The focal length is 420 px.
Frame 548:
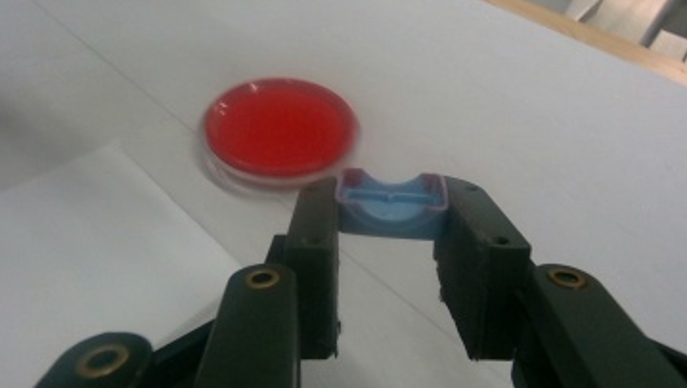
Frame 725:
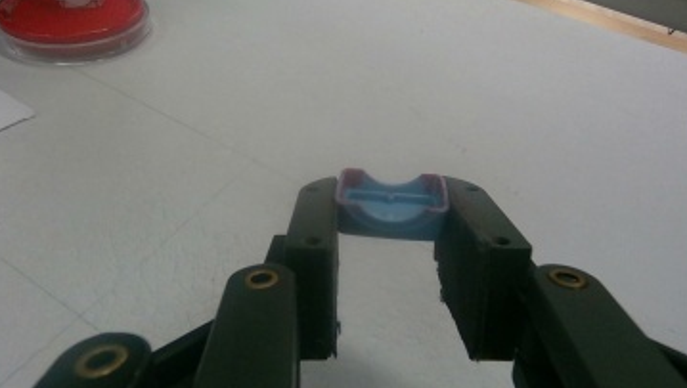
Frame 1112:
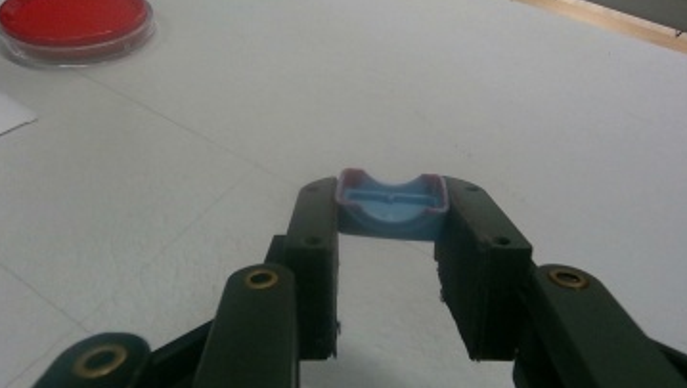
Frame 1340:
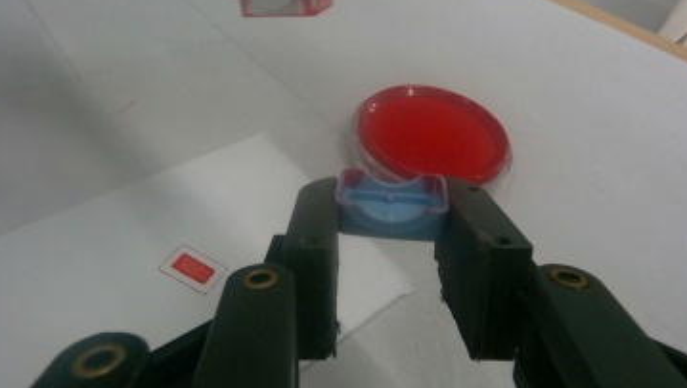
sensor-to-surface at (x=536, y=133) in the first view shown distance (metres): 0.247
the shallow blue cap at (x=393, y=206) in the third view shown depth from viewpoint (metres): 0.083
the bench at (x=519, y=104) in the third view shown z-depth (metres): 0.252
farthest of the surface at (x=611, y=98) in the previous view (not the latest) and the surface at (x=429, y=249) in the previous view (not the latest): surface at (x=611, y=98) in the previous view (not the latest)
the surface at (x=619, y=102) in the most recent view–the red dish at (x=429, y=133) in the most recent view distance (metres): 0.157
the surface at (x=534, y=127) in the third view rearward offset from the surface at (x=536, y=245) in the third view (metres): 0.059
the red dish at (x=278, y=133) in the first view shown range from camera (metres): 0.207
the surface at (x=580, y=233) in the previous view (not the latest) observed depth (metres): 0.187
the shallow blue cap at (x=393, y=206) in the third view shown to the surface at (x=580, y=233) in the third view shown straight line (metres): 0.144
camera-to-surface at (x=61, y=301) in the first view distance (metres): 0.152
